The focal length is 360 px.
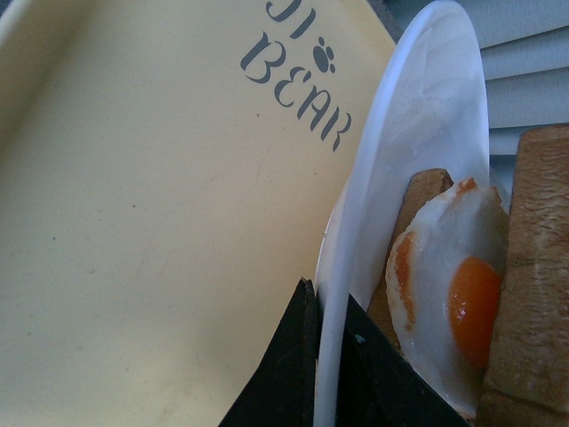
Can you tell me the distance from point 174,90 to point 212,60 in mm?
21

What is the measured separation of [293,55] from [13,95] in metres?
0.108

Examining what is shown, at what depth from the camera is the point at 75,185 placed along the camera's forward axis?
9.5 centimetres

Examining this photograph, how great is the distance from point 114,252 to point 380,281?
0.091m

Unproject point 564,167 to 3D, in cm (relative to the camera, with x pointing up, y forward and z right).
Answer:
(1.6, 11.0, 8.8)

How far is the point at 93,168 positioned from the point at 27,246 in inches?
1.03

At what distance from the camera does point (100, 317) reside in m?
0.099

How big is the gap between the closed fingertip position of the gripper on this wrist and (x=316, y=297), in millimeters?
18

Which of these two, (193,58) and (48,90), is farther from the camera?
(193,58)

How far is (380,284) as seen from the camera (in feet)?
0.429

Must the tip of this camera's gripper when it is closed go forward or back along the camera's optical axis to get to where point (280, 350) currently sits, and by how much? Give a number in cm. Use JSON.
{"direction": "back", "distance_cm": 3.1}

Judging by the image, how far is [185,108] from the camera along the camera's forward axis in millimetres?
119

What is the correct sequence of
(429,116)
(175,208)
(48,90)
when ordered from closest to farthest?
(48,90) → (175,208) → (429,116)

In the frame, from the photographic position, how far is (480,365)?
0.100 m

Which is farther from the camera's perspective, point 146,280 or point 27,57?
point 146,280

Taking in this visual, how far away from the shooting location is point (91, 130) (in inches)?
3.87

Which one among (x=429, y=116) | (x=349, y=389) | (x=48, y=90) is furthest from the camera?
(x=429, y=116)

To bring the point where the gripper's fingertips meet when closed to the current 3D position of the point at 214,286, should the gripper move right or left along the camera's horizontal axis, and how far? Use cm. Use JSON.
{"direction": "left", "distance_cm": 3.3}

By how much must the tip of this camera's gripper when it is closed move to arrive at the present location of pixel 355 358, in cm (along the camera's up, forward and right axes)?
(-0.7, -2.9, 0.6)

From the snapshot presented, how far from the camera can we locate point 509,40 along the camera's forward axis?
8.38 inches

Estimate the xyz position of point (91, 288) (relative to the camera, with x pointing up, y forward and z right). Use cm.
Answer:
(-1.9, 9.8, -5.4)

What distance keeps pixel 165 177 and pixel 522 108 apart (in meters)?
0.270

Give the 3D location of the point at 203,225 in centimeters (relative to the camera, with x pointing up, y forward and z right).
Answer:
(-0.2, 12.2, -2.8)

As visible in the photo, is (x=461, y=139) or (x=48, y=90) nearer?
(x=48, y=90)

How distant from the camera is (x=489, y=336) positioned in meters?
0.101

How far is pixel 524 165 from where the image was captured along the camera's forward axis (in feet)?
0.393
